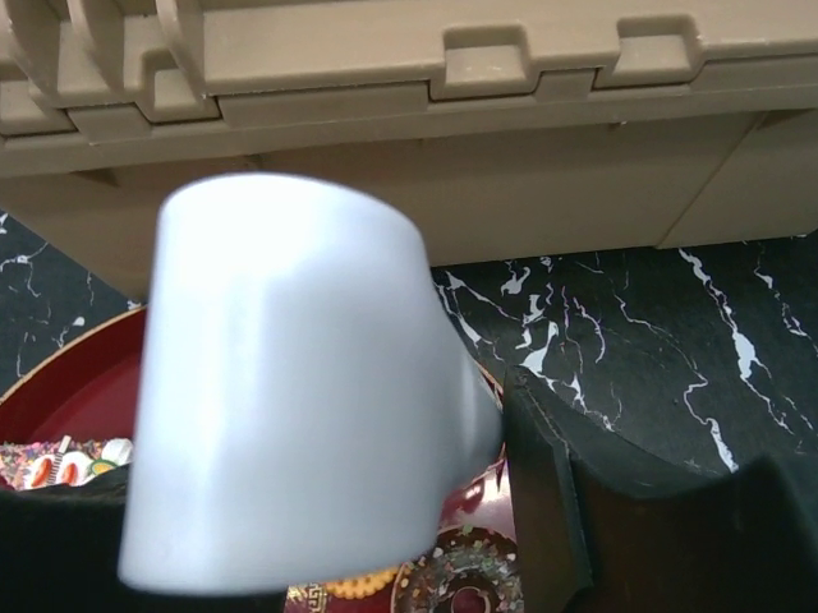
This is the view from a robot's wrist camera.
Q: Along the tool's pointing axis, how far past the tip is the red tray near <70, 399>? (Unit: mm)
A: ~67 mm.
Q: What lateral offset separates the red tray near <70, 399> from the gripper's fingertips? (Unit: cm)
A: 18.3 cm to the left.
